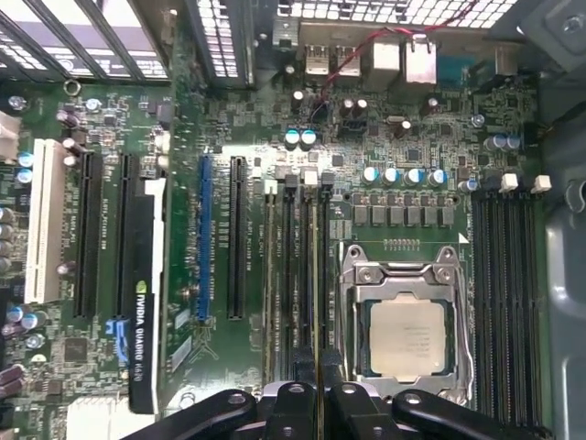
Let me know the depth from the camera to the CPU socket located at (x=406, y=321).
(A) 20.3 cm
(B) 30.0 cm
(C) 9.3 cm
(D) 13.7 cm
A
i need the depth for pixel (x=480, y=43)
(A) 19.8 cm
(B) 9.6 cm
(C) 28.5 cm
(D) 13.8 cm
A
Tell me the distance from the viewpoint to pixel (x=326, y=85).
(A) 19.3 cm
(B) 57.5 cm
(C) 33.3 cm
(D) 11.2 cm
A
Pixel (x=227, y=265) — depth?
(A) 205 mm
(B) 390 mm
A
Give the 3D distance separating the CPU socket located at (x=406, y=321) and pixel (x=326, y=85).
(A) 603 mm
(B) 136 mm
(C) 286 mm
B
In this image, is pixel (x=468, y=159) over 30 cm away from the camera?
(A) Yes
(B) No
B
